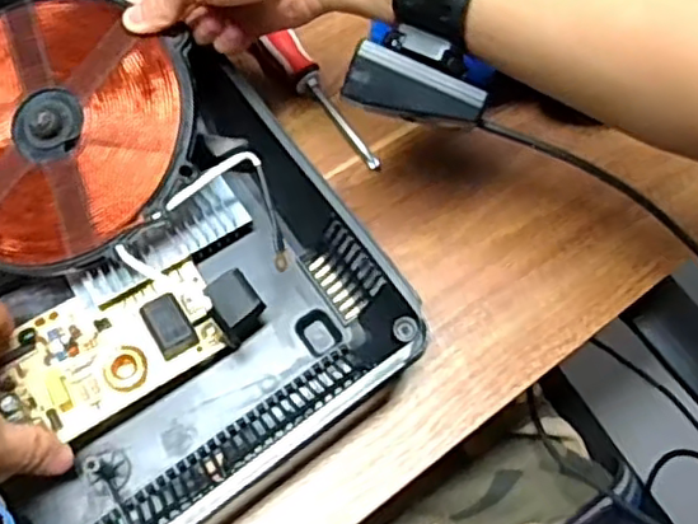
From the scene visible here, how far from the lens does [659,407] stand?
0.695 metres

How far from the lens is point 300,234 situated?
18.22 inches

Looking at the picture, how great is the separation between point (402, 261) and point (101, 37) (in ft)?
0.717

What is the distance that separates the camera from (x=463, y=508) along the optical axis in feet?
1.866

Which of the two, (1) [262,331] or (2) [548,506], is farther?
(2) [548,506]

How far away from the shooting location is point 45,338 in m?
0.424

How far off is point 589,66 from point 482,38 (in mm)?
51

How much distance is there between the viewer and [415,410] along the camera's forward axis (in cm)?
45.0

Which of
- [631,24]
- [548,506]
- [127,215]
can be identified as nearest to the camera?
[631,24]

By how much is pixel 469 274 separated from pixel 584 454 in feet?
0.800

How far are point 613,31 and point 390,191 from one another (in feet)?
0.661

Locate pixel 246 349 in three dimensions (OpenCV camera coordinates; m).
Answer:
(-0.057, 0.046, 0.446)

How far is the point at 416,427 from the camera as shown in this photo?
0.448m

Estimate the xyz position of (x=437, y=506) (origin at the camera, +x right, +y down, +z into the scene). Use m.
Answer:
(0.062, 0.166, 0.566)

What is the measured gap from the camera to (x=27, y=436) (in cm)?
37.5

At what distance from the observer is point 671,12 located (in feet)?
1.027

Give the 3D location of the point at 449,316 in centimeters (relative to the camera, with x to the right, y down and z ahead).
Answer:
(6.0, 3.0, 47.2)

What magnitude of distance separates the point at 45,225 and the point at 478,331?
0.250m

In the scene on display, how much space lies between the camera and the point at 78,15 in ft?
1.414

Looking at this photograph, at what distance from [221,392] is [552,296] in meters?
0.202

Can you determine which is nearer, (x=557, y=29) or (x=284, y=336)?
(x=557, y=29)

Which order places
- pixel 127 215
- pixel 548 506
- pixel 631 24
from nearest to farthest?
pixel 631 24
pixel 127 215
pixel 548 506

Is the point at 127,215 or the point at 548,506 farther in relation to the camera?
the point at 548,506
